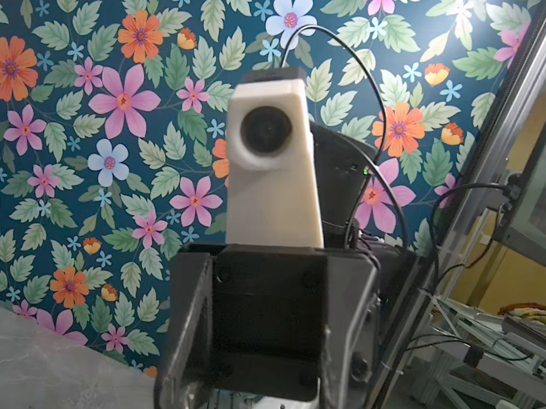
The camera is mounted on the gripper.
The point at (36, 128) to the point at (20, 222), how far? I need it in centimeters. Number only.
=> 19.2
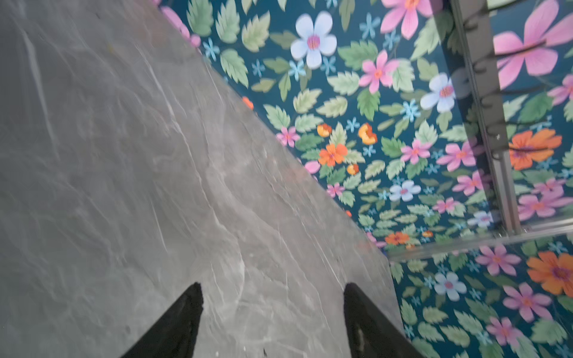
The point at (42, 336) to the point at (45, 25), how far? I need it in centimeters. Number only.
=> 28.4
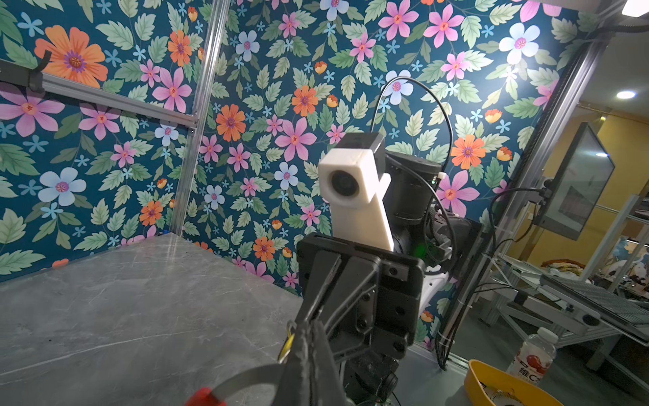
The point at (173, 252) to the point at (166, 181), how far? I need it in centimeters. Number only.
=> 23.8
